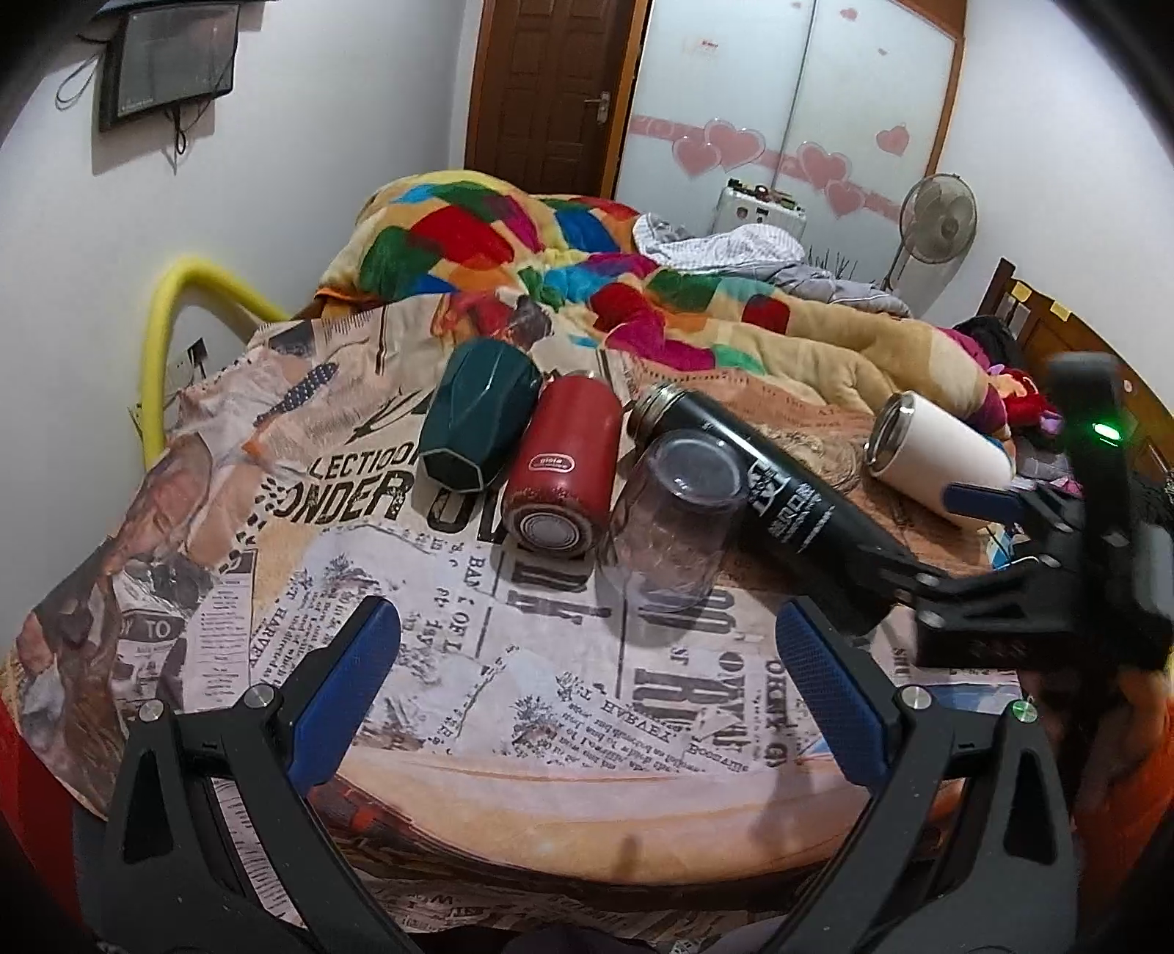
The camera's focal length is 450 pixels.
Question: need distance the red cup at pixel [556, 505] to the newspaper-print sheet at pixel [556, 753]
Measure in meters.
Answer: 0.123

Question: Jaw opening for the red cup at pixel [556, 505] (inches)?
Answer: 2.1

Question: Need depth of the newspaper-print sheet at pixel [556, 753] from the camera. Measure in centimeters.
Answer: 18.2

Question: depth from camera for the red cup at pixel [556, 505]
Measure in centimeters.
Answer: 22.4

